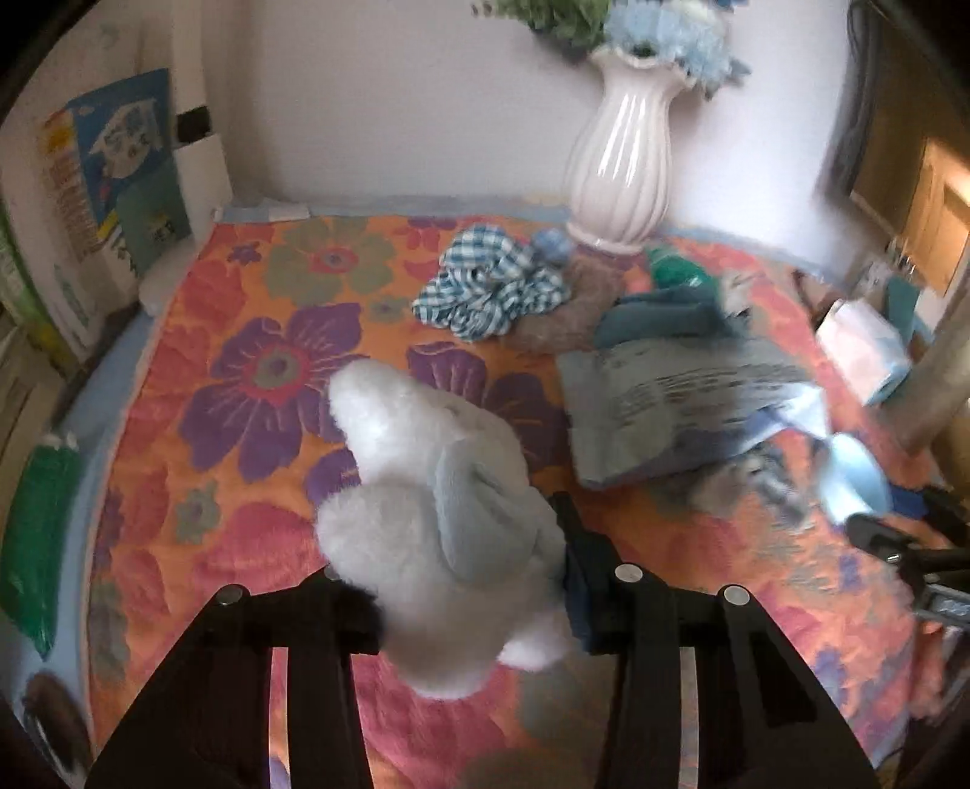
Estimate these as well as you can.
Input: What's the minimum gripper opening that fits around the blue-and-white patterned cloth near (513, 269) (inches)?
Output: 2 in
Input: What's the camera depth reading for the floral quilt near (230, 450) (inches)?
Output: 5 in
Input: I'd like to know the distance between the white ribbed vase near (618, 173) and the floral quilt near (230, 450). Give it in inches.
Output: 11 in
